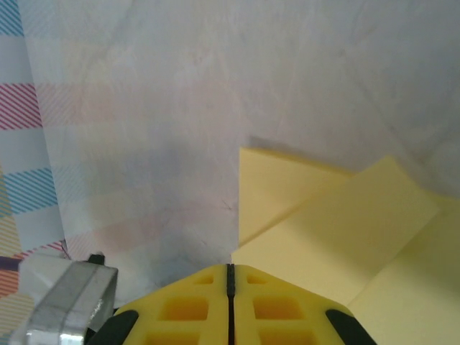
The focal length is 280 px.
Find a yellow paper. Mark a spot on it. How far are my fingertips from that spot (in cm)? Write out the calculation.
Where the fingertips would meet: at (231, 280), depth: about 9.3 cm
Yellow paper: at (328, 249), depth: about 11.1 cm
Forward = object depth - fingertip depth = 11.1 - 9.3 = 1.8 cm
Right of the fingertips: about 3.9 cm
Down from the fingertips: about -0.5 cm
Total distance = sqrt(forward^2 + right^2 + down^2) = sqrt(1.8^2 + 3.9^2 + (-0.5)^2) = 4.3 cm
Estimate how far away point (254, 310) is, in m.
0.07
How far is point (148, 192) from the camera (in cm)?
23.0
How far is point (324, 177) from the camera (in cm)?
10.6
